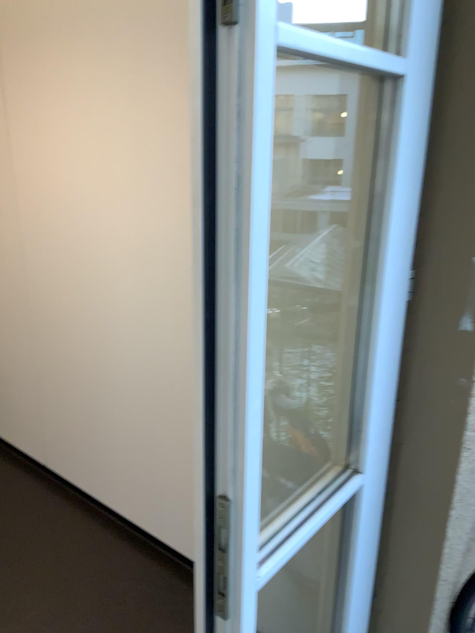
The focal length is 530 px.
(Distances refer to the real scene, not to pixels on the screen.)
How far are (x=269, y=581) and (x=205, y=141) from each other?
150cm

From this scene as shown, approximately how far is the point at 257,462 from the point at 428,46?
2.42ft

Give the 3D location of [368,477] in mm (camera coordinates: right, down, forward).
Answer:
(297, 377, 1186)

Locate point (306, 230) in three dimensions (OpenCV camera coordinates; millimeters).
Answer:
(175, -198, 1315)

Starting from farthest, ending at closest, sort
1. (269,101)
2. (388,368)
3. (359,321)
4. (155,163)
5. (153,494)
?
(153,494) → (155,163) → (388,368) → (359,321) → (269,101)

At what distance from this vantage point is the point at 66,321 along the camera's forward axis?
7.13 ft

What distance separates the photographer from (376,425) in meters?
1.16

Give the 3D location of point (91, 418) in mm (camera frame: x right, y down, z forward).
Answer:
(-612, 457, 2227)

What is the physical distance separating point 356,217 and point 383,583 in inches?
37.5

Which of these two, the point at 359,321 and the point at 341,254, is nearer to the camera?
the point at 359,321

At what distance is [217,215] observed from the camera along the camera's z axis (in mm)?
641

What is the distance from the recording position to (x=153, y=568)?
2.08 meters

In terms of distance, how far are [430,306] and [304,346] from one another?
0.40 m

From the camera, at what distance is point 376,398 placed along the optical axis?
113 centimetres

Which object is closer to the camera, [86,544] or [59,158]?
[59,158]

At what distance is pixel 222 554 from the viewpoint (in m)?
0.80

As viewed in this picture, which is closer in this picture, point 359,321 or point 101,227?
point 359,321

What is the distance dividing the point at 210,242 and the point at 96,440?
1.81 metres

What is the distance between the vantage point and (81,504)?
243 cm

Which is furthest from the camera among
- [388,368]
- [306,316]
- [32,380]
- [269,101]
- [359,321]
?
[32,380]

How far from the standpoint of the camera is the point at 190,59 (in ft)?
1.97

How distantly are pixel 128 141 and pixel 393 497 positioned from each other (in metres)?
1.30

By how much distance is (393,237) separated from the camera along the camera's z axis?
3.14ft
